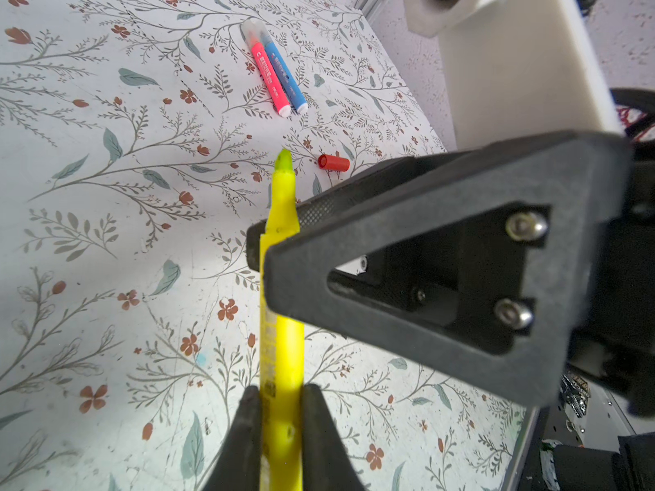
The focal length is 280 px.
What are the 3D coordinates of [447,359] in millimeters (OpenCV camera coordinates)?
(31, 28, 79)

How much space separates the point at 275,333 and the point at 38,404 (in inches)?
5.95

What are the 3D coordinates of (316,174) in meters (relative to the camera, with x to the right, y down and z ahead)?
(-0.017, -0.080, 0.329)

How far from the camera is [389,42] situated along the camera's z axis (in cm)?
64.8

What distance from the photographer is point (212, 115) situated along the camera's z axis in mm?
265

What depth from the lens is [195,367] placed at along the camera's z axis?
0.583 ft

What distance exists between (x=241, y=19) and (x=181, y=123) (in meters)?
0.215

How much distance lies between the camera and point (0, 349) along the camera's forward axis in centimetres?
12.1

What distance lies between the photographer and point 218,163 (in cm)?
24.8

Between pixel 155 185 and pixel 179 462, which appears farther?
pixel 155 185

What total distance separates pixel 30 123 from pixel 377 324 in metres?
0.258

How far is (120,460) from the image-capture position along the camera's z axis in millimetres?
138

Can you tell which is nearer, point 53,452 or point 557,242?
point 557,242

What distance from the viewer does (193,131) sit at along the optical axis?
24.3cm

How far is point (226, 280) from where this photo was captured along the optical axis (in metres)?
0.213

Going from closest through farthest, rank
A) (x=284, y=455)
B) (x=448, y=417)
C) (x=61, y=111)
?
(x=284, y=455) → (x=61, y=111) → (x=448, y=417)

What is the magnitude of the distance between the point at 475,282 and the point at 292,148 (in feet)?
0.902
